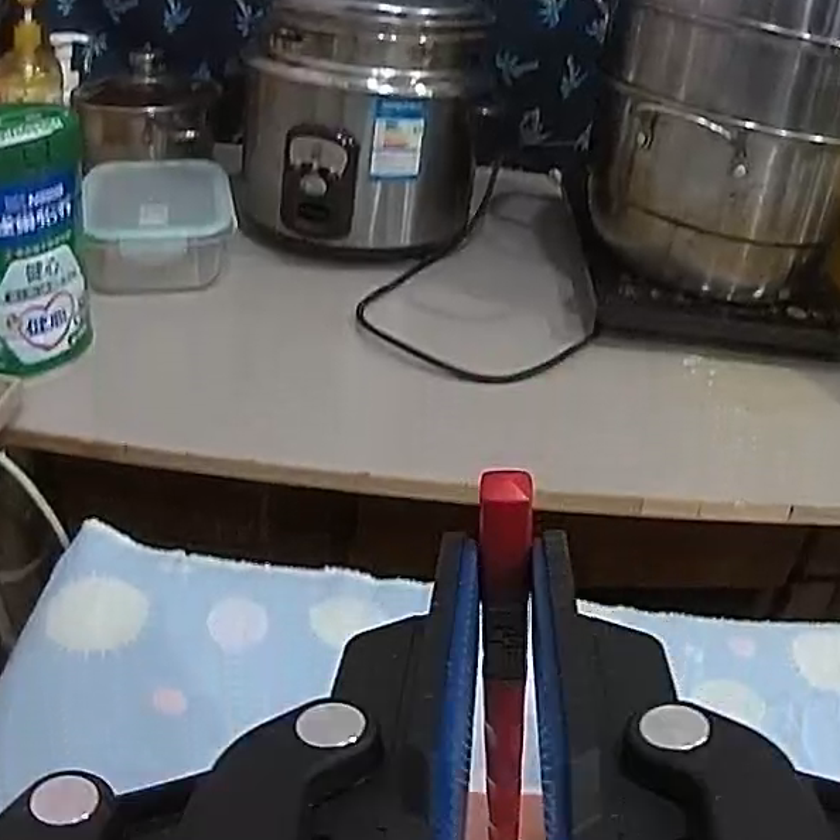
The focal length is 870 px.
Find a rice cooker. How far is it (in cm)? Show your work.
Position in the image: (361, 120)
Edges: (245, 110), (471, 125)
Size in the image = √((471 - 245)² + (125 - 110)²) = 226 px
Real size ≈ 21.4 cm
Depth = focal length · real size / size in the image = 870 · 21.4 / 226 = 82.4 cm
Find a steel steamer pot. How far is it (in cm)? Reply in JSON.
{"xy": [743, 120], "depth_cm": 67.2}
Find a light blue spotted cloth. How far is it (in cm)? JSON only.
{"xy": [219, 658], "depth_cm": 42.0}
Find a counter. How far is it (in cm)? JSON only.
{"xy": [276, 403], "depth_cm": 61.6}
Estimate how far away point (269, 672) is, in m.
0.420
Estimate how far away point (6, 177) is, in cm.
51.2
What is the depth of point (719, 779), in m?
0.069
